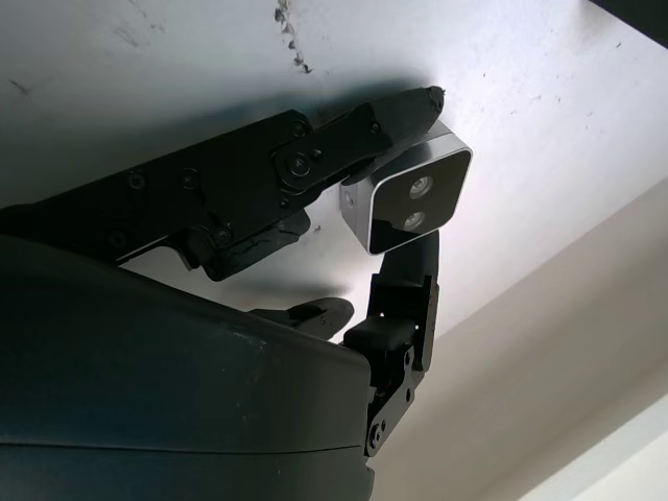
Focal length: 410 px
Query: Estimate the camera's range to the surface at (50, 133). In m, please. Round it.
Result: 0.09m.
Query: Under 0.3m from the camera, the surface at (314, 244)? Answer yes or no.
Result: Yes.
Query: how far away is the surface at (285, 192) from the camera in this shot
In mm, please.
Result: 91mm.
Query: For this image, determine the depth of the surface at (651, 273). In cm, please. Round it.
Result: 66cm.
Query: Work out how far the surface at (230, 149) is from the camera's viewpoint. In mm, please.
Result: 84mm.
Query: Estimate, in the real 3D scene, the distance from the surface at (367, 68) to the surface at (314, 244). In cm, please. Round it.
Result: 8cm.
